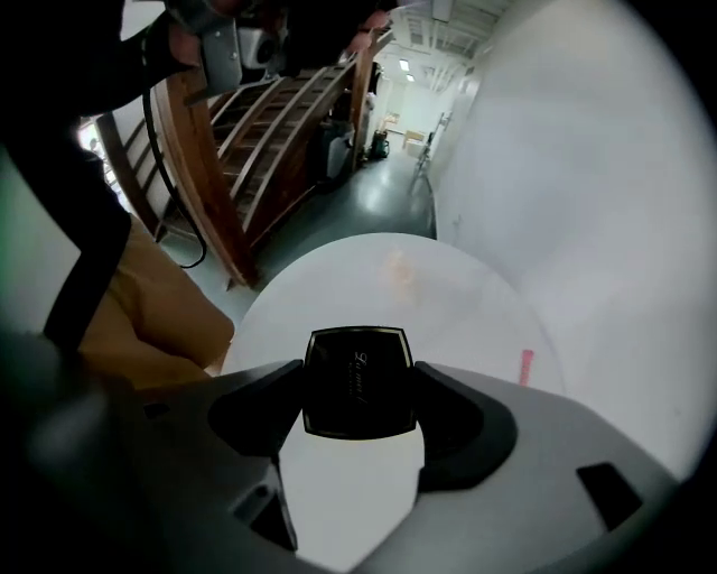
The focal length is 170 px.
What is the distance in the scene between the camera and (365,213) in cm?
163.5

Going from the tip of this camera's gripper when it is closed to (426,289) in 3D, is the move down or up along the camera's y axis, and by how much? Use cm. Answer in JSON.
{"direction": "up", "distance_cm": 4.3}

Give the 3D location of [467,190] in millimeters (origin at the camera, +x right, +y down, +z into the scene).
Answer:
(796, -692, 1035)

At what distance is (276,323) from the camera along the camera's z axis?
0.194 m

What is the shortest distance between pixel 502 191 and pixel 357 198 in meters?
1.441

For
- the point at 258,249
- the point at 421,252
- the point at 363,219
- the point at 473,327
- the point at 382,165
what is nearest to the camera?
the point at 473,327

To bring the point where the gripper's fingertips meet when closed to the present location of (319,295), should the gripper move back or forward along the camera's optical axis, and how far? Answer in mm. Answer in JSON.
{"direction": "forward", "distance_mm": 116}

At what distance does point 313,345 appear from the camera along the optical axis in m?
0.101

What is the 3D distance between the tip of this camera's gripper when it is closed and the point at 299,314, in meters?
0.121

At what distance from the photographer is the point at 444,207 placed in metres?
1.499

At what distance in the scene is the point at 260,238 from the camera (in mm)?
1119

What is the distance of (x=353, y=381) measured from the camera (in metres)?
0.094

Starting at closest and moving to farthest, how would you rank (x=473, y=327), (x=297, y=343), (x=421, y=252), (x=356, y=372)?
1. (x=356, y=372)
2. (x=297, y=343)
3. (x=473, y=327)
4. (x=421, y=252)

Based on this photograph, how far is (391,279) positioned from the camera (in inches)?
9.96

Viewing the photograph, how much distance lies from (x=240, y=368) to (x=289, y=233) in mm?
1350

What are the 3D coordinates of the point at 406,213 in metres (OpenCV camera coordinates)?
(0.510, -0.775, 1.761)

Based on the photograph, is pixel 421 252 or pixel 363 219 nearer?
pixel 421 252

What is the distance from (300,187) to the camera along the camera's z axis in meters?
1.409

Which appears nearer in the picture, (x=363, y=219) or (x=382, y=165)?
(x=363, y=219)

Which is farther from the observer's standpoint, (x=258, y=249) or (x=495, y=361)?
(x=258, y=249)

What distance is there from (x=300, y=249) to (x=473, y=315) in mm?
1236

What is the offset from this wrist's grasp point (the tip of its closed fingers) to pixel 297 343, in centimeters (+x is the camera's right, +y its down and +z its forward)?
(-6.6, 1.7, 7.9)

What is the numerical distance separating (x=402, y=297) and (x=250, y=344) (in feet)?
0.686

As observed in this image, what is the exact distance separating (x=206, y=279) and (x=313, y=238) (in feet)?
2.851

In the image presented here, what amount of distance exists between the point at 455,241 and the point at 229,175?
1718 millimetres

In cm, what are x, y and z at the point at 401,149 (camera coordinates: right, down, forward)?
(98.5, -316.5, 333.5)

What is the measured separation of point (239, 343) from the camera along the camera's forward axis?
0.172m
